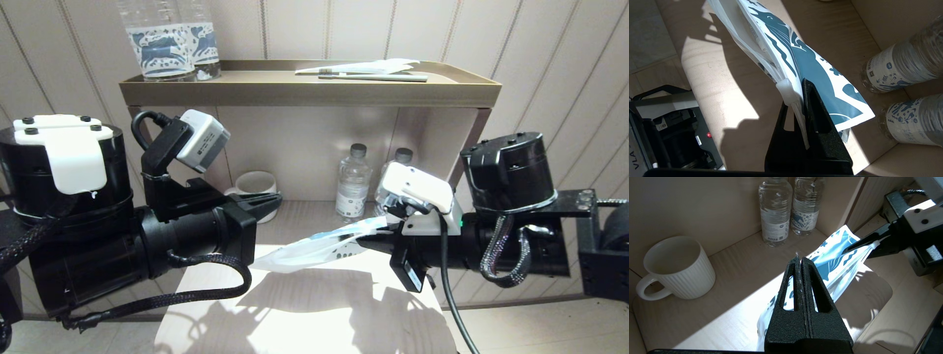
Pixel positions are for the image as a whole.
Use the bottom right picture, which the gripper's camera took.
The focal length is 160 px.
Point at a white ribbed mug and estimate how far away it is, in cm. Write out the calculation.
Location: (675, 268)
Endpoints: (674, 236), (676, 296)
Apparent size = sqrt((676 - 674)^2 + (296 - 236)^2) = 60 px
Actual size ≈ 11.4 cm
Distance from the camera = focal length * actual size / apparent size = 160 * 11.4 / 60 = 30.4 cm
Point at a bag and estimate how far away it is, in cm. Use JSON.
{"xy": [837, 255], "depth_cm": 23.4}
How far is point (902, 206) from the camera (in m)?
0.200
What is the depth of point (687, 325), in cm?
29.9
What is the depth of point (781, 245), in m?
0.431
